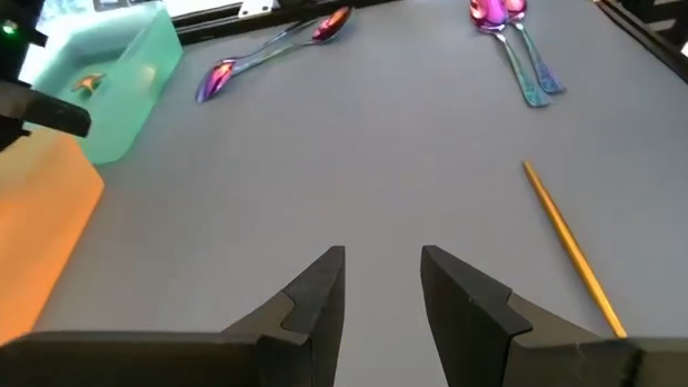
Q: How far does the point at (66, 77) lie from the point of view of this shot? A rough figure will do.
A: 52cm.
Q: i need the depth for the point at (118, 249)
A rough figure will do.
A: 30cm.
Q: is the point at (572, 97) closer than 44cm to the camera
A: Yep.
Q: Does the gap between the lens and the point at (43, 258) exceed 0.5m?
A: Nope.
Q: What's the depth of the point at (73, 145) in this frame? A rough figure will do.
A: 32cm.
